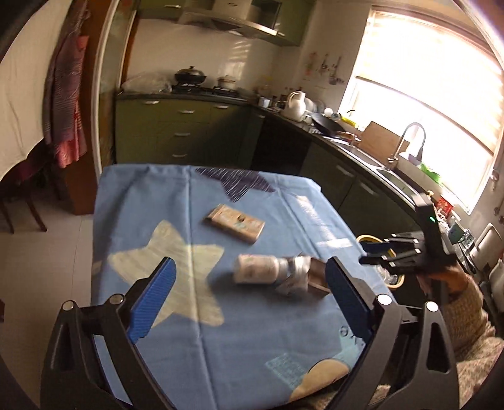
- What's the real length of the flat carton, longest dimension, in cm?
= 11
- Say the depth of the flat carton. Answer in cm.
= 40
